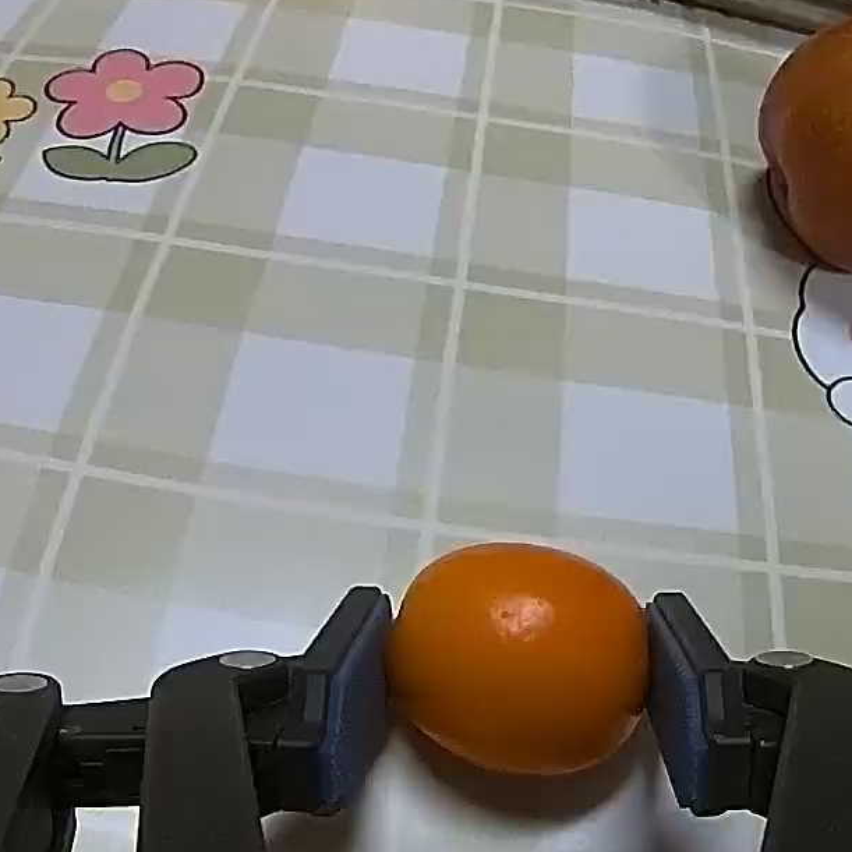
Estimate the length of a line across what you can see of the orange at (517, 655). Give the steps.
Actual span: about 3.1 cm
Opposite edges: (508, 771), (526, 544)
Span in pixels = sqrt((526 - 508)^2 + (771 - 544)^2) = 228 px
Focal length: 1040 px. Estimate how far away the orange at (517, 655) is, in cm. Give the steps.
Distance from the camera = focal length * actual span / span in pixels = 1040 * 3.1 / 228 = 14.1 cm
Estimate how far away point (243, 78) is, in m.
0.262
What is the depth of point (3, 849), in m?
0.065
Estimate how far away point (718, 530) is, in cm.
19.6
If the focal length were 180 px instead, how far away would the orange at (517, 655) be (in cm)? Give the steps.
Distance from the camera = focal length * actual span / span in pixels = 180 * 3.1 / 228 = 2.4 cm
